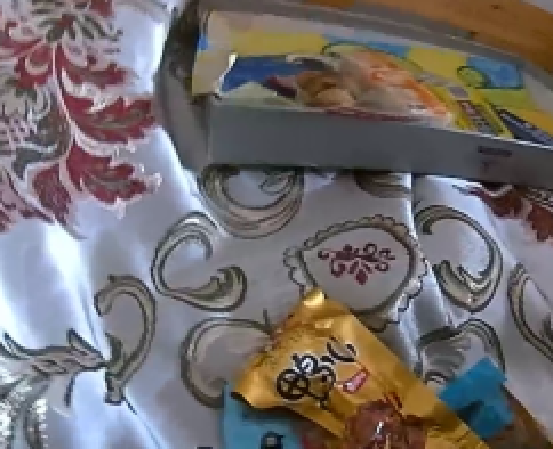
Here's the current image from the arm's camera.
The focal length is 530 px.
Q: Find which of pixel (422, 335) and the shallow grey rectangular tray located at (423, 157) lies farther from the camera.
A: shallow grey rectangular tray located at (423, 157)
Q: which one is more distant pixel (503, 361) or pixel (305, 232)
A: pixel (305, 232)
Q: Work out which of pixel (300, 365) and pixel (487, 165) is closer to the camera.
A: pixel (300, 365)
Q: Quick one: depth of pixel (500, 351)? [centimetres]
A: 22.9
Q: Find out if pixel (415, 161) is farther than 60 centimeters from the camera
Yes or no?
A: no
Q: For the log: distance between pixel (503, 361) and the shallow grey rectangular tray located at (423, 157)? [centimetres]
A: 12.9
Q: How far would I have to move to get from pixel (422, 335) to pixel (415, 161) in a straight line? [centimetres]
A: 12.1
